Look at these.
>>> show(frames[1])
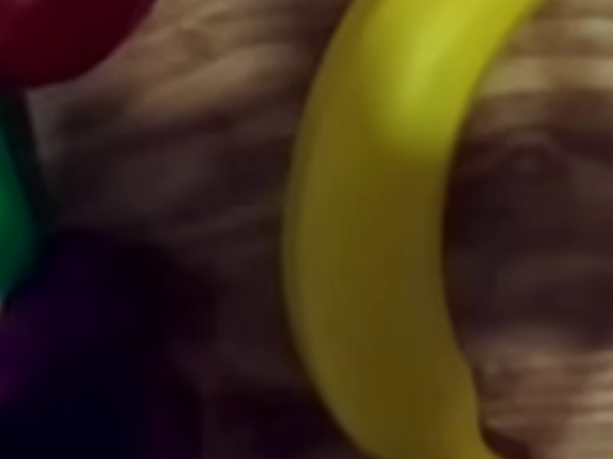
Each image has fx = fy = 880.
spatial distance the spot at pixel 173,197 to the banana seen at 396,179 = 6.3cm
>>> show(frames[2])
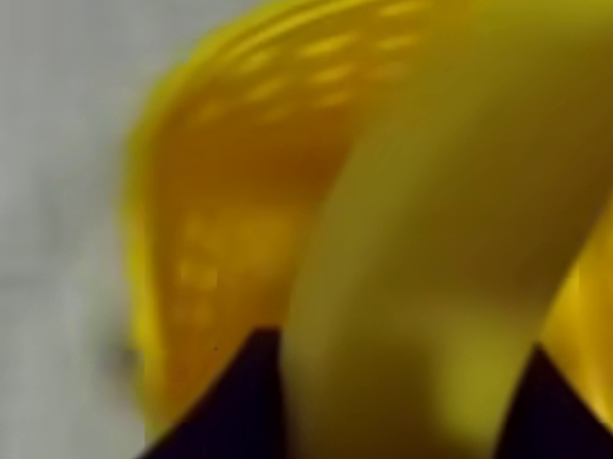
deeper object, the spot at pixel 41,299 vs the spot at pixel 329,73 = The spot at pixel 41,299
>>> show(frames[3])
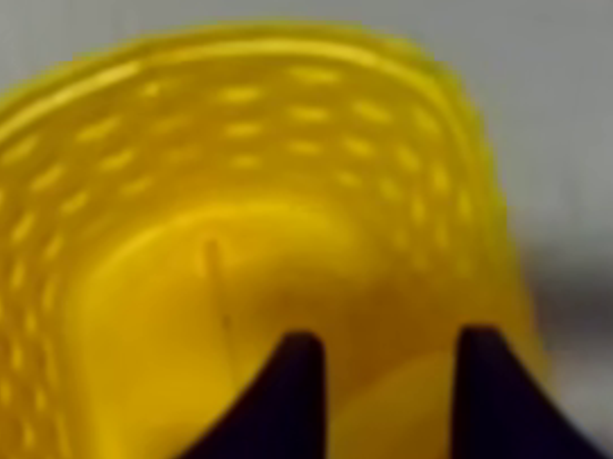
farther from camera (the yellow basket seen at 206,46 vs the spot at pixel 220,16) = The spot at pixel 220,16
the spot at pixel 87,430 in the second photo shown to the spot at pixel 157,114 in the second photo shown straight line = 15.2cm
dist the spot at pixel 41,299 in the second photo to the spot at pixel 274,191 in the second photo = 10.4cm
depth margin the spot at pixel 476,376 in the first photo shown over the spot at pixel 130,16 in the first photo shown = 3.1cm
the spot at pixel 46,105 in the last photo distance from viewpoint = 26.0cm
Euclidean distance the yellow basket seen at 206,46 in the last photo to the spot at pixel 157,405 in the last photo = 14.1cm
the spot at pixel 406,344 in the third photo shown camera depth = 32.5cm
